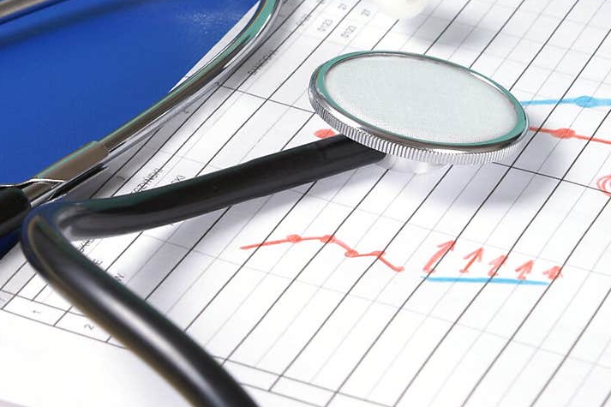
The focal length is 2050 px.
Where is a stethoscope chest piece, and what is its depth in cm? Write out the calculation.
Location: (417, 109)
Edges: (309, 85), (524, 133)
Size in pixels = sqrt((524 - 309)**2 + (133 - 85)**2) = 220 px
True size ~ 4.7 cm
Depth = focal length * true size / size in pixels = 2050 * 4.7 / 220 = 43.8 cm
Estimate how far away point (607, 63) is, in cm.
49.0
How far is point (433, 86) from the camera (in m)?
0.45
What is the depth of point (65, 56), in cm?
49.1
